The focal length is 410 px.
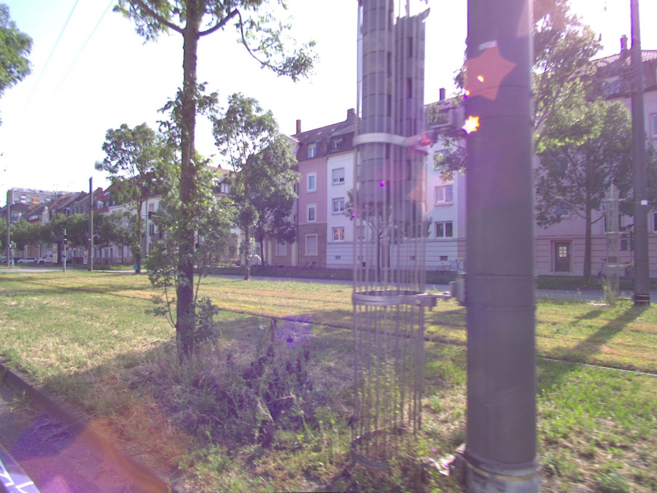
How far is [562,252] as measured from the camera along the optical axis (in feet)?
101

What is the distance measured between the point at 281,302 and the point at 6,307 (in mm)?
6874

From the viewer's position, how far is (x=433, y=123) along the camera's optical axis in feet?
7.38

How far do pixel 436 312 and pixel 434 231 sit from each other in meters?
28.8

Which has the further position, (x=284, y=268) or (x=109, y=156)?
(x=284, y=268)

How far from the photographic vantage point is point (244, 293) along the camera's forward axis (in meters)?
14.3

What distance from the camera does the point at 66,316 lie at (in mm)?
8348

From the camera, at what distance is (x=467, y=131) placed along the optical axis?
7.15ft

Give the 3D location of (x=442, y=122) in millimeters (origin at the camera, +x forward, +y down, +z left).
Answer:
(2229, -652, -617)

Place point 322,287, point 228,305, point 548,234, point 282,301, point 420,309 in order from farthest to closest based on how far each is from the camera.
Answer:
point 548,234
point 322,287
point 282,301
point 228,305
point 420,309

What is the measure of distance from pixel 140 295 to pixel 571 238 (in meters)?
28.8

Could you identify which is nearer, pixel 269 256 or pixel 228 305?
pixel 228 305

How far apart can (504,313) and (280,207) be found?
29.9 meters

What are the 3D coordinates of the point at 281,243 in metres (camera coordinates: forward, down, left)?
(40.63, -0.26, 4.70)

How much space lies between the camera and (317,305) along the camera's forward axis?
10.5m

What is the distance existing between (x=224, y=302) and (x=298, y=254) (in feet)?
119

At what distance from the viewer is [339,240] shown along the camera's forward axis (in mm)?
43947

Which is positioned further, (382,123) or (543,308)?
(543,308)

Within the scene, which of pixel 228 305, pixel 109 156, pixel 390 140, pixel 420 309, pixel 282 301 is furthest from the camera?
pixel 109 156

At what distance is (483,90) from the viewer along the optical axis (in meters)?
2.01

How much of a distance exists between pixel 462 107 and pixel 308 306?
849cm

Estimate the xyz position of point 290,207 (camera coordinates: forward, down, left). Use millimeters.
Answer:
(38753, -3591, 3595)

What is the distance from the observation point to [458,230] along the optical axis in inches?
1396
